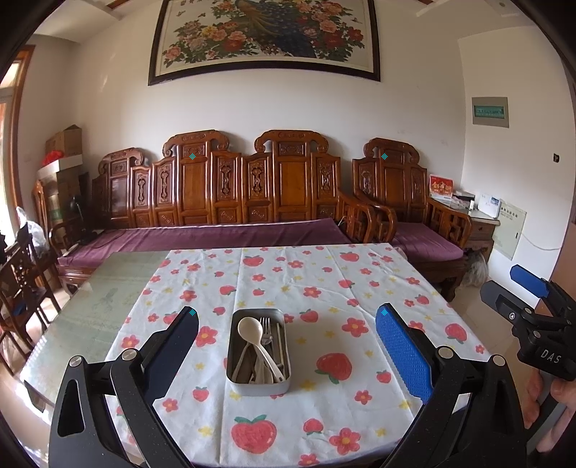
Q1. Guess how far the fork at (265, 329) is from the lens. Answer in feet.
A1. Approximately 1.6 feet.

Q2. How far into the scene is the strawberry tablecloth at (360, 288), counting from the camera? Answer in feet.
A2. Approximately 2.3 feet.

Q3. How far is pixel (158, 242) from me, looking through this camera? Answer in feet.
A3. Approximately 4.0 feet.

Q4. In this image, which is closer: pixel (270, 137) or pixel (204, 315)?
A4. Pixel (204, 315).

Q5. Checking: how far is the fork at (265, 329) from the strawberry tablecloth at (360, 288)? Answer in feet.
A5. Approximately 1.2 feet.

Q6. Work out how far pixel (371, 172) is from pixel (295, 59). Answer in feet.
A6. Approximately 3.4 feet.

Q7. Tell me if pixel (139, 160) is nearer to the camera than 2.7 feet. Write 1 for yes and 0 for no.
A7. 0

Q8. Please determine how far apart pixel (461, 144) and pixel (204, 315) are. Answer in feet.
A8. Approximately 8.1 feet.

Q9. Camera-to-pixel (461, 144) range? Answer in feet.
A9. Approximately 5.0 feet.

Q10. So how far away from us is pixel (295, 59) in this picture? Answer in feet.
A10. Approximately 3.9 feet.

